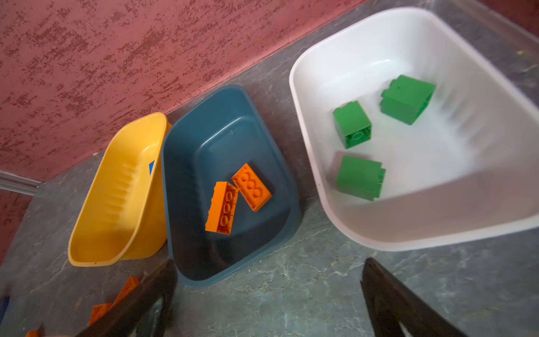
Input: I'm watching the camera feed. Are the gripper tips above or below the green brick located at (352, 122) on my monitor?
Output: Below.
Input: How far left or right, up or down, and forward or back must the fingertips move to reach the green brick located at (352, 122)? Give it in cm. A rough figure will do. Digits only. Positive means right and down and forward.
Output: (10, -3, 16)
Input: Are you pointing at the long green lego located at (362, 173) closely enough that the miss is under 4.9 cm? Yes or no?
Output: No.
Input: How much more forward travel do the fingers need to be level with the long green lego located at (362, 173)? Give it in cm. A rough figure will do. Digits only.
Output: 11
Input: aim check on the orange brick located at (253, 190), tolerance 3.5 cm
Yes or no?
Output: No.
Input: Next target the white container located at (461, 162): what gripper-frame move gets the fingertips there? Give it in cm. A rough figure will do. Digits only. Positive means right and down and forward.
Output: (20, 0, 11)
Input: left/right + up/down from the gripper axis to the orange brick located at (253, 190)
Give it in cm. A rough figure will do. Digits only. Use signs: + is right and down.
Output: (-1, 6)
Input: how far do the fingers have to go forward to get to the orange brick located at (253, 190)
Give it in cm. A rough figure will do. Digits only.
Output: 16
